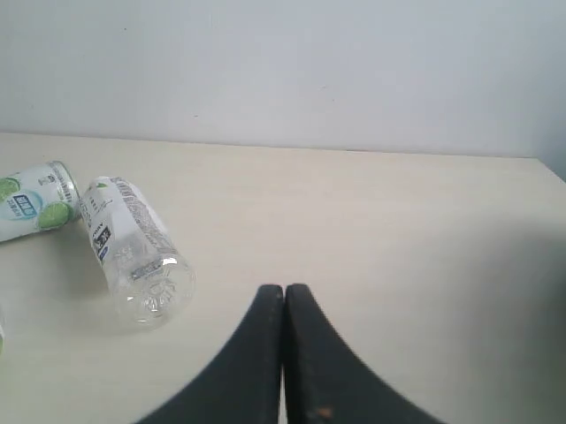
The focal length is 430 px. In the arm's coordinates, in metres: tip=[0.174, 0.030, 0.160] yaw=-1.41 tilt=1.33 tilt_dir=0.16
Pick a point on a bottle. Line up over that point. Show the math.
Bottle: at (40, 194)
Spot straight below the gripper: below the picture
Error right in the picture ≈ -0.238 m
Error up in the picture ≈ 0.295 m
Picture right, in the arm's axes = (cos(yaw), sin(yaw)) = (cos(-1.41), sin(-1.41)) = (0.160, -0.987)
Picture up, in the arm's axes = (-sin(yaw), cos(yaw)) = (0.987, 0.160)
Move = error right × picture right + error up × picture up = -0.238 × (0.160, -0.987) + 0.295 × (0.987, 0.160) = (0.253, 0.282) m
New position = tip + move = (0.174, 0.030) + (0.253, 0.282) = (0.427, 0.312) m
Distance to move = √(0.253² + 0.282²) = 0.379 m
Lined up already (within 0.02 m)? 0.379 ≥ 0.02, so no
